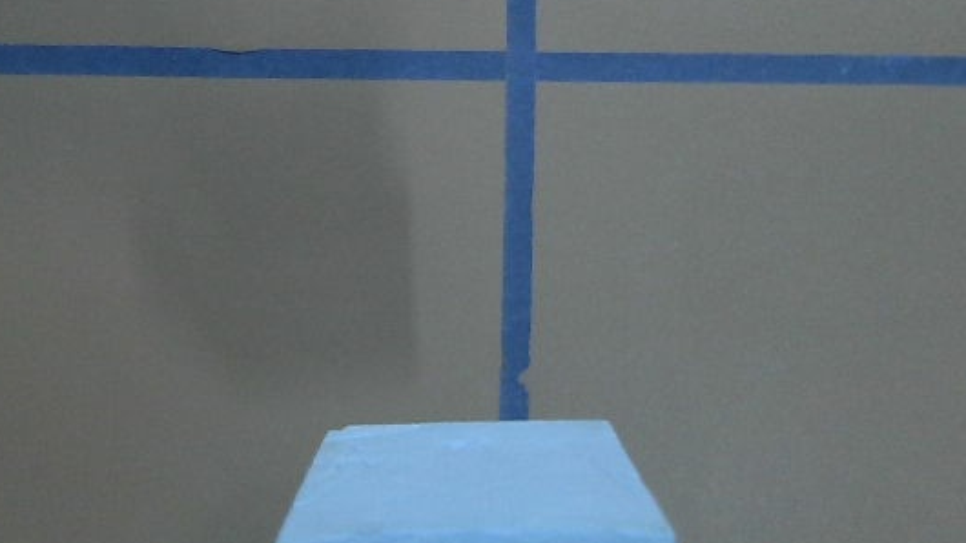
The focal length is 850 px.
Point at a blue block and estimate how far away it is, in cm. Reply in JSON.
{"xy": [534, 509], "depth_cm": 14.1}
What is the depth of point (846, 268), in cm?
28.2
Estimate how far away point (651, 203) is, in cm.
28.1
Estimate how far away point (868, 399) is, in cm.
28.2
